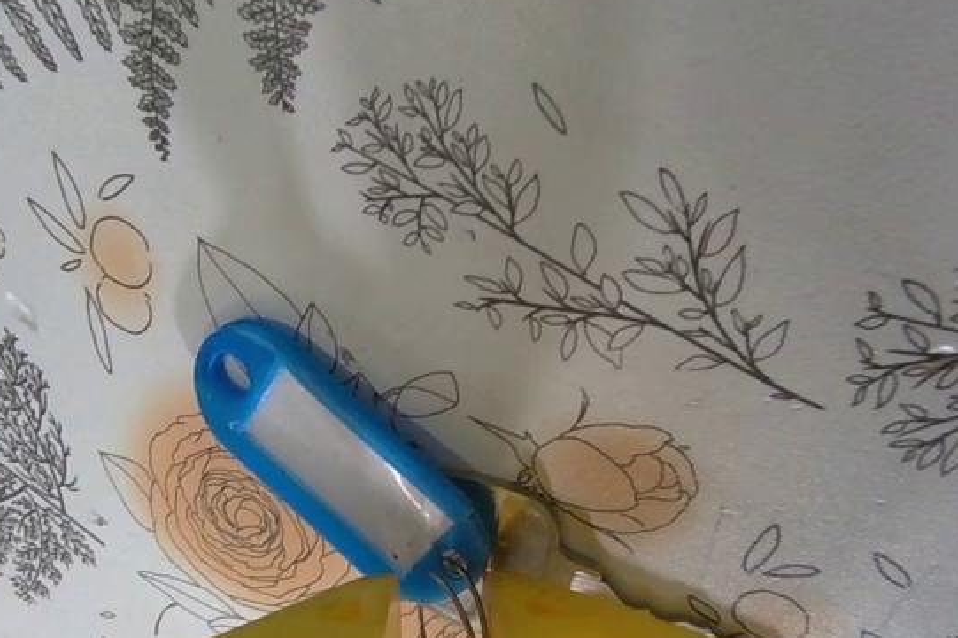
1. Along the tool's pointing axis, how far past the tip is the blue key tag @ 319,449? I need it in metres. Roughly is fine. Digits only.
0.01
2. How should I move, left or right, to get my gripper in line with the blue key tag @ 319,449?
left
